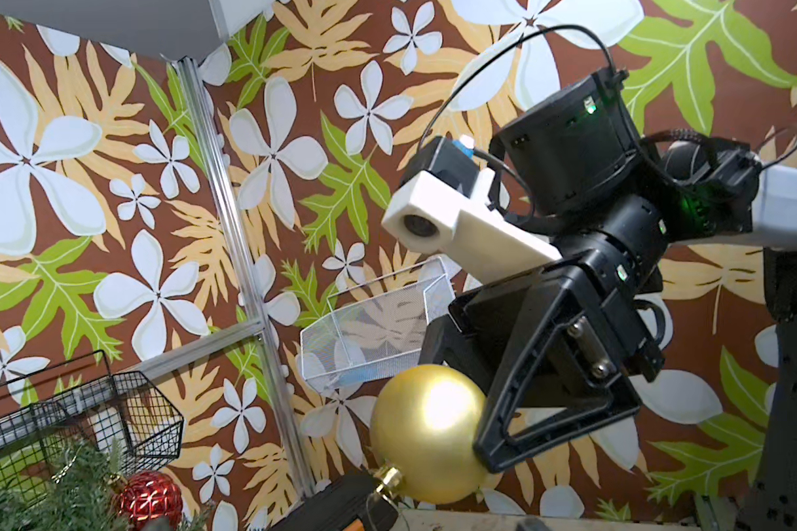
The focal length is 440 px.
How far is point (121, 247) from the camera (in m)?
0.762
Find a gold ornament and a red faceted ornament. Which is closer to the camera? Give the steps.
Gold ornament: at (427, 410), depth ≈ 18.2 cm
Red faceted ornament: at (148, 498), depth ≈ 32.0 cm
Comparison: 18.2 < 32.0
Answer: gold ornament
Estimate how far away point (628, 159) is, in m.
0.250
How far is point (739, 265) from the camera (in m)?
0.565
